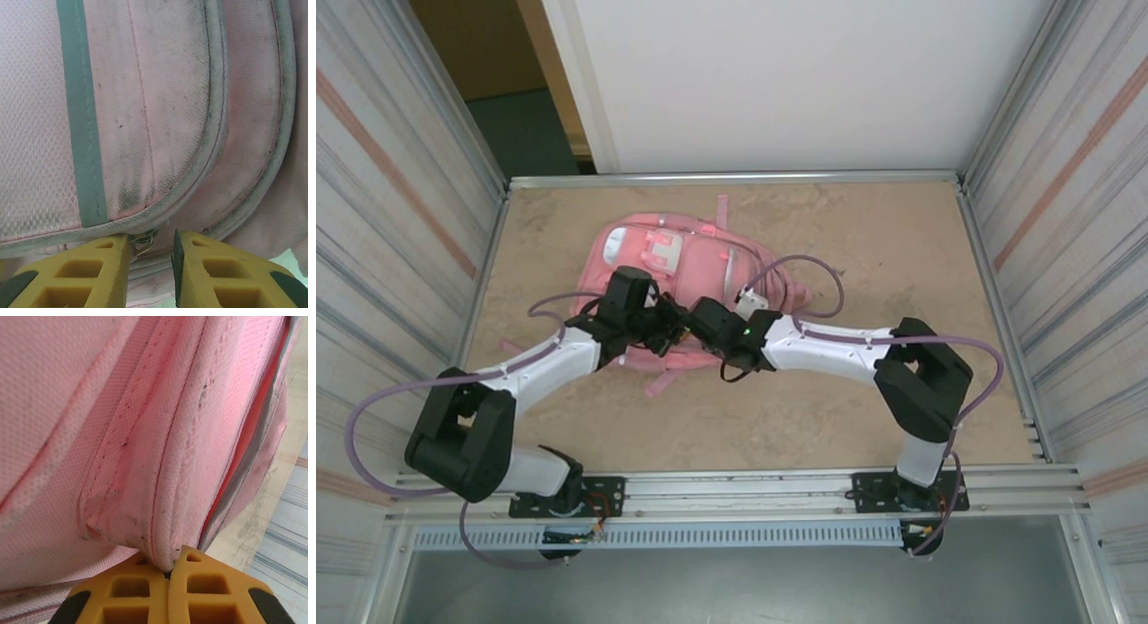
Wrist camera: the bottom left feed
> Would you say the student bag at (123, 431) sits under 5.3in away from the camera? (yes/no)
Yes
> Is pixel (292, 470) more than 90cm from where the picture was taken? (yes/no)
No
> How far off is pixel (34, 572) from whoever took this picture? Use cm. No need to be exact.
9cm
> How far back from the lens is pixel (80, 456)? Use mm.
80mm
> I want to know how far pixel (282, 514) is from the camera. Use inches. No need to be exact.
27in
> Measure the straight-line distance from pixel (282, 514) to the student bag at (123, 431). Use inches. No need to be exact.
29in
